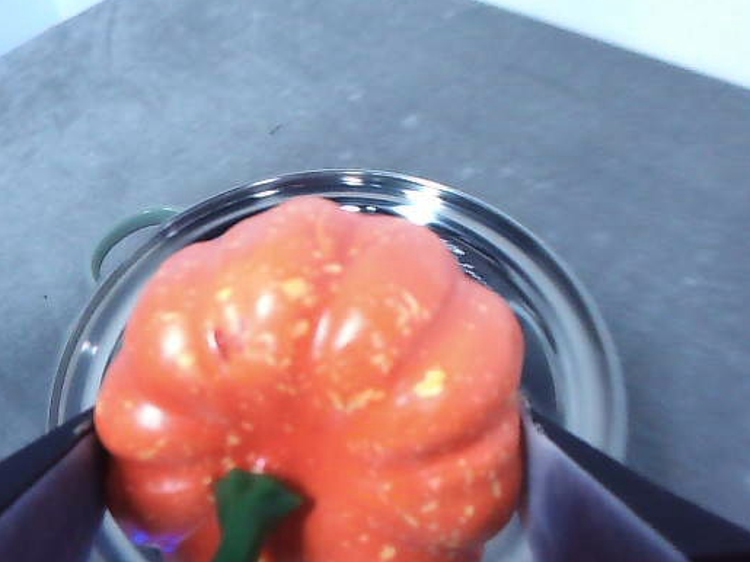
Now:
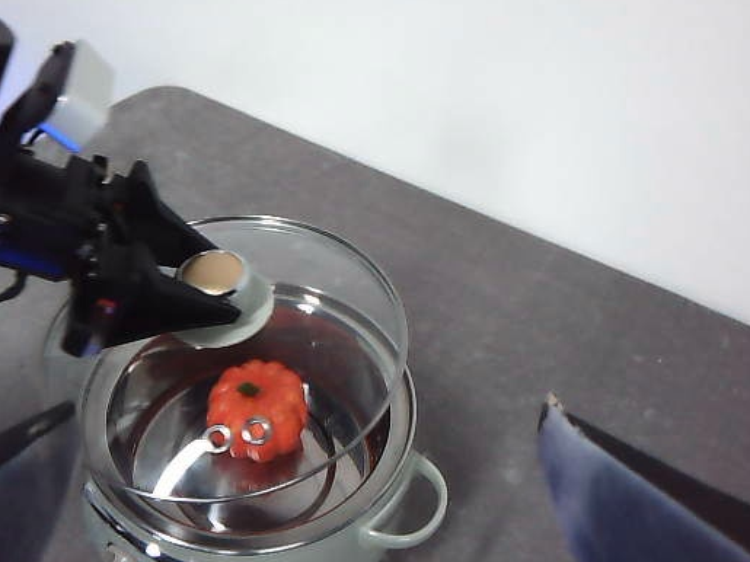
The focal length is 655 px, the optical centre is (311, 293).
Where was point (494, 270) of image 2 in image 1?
[707, 147]
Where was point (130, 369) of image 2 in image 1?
hidden
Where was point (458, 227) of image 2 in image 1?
[646, 87]
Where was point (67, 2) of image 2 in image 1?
out of view
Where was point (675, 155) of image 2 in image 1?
out of view
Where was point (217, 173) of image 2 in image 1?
[303, 35]
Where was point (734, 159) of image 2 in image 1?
out of view
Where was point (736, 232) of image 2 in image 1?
out of view
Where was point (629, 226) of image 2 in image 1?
out of view
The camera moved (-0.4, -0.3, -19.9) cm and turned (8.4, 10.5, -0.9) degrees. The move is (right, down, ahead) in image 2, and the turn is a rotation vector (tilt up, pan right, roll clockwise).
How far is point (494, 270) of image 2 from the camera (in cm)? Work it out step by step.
In image 1: (707, 147)
Lens distortion: small
Corrected for the turn = (707, 147) rotated by (-8.4, -10.5, 0.9) degrees = (553, 258)
Disparity in x = 553 − 494 = 59 px
Pixels from centre = 553 − 311 = 242 px
Depth = (focal length × move right − pixels from centre × move ahead) / disparity = (655 × (-0.4) − 242 × (-19.9)) / 59 = (-262 − (-4815.8)) / 59 = 4553.8 / 59 = 77.2 cm
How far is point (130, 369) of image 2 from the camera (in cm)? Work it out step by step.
In image 1: hidden, so can't triangulate
Estimated depth ≈ 50.9 cm
